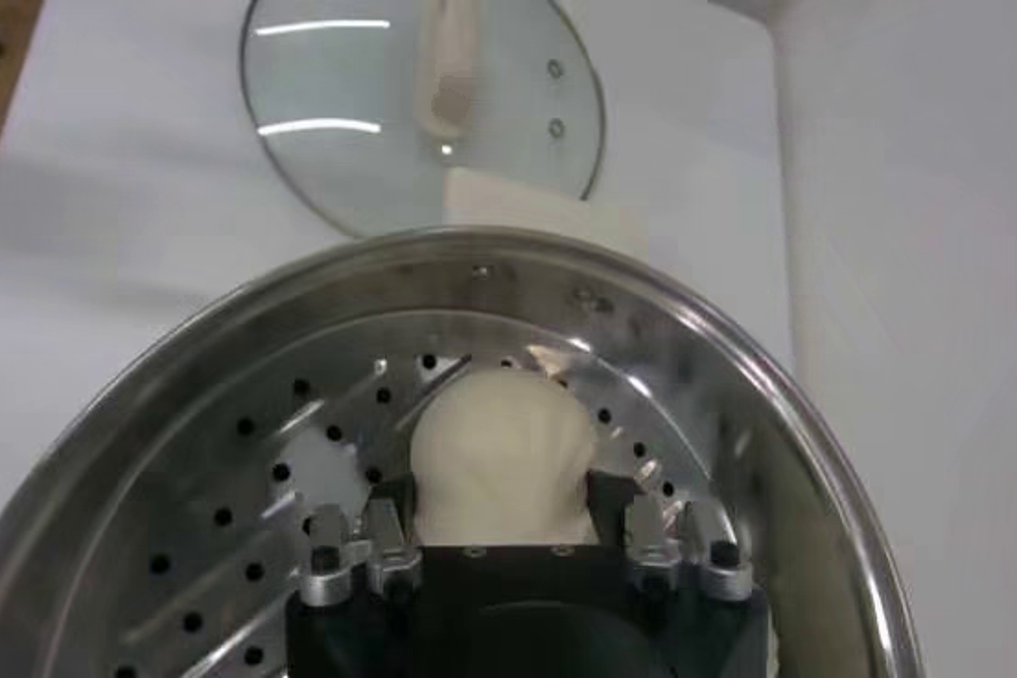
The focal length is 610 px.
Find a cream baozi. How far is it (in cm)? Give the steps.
Position in the image: (500, 441)
Endpoints: (411, 456), (594, 456)
Size in pixels = 594 - 411 = 183 px
Physical size ≈ 7.0 cm
Depth = focal length · physical size / size in pixels = 610 · 7.0 / 183 = 23.3 cm
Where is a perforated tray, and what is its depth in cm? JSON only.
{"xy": [253, 533], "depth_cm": 22.4}
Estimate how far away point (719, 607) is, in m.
0.15
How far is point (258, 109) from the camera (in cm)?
42.3
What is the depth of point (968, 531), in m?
0.38
